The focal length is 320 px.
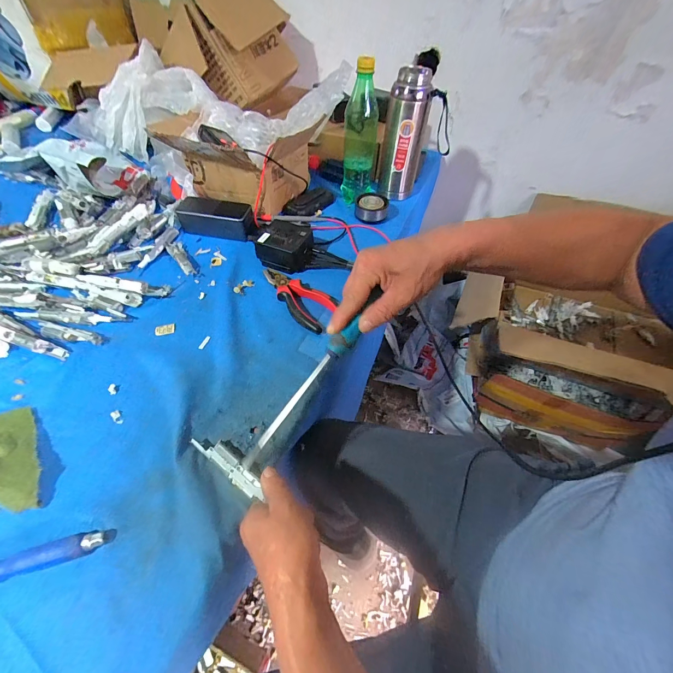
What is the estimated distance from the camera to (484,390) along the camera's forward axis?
948 mm

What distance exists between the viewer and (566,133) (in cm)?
76.0

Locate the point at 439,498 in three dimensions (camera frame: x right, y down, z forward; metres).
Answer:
(0.136, 0.214, 0.416)

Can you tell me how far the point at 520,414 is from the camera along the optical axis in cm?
95.0

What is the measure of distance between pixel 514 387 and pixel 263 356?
746mm

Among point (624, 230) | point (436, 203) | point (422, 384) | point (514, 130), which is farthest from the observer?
point (422, 384)

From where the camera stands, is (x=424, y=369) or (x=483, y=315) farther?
(x=424, y=369)

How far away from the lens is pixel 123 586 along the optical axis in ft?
0.911

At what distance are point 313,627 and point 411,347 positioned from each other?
3.141 ft

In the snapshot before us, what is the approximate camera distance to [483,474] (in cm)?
41.6

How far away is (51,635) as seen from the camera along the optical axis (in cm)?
25.8

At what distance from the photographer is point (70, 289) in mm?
487

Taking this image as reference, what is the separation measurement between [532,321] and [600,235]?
0.687 metres

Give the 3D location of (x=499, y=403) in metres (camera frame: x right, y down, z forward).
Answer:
(0.495, 0.205, 0.962)

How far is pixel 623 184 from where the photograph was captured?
75.6cm

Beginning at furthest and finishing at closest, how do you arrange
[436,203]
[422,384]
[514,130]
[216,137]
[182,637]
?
[422,384]
[436,203]
[514,130]
[216,137]
[182,637]

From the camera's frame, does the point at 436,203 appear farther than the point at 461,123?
Yes

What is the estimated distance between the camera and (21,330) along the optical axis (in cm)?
42.7

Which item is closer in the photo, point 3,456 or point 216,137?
point 3,456

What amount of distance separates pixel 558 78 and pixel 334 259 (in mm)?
671

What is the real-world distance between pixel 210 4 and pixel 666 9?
0.969 m

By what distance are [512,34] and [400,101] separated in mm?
387

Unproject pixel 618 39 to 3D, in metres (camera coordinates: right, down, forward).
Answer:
(0.552, -0.582, 0.617)
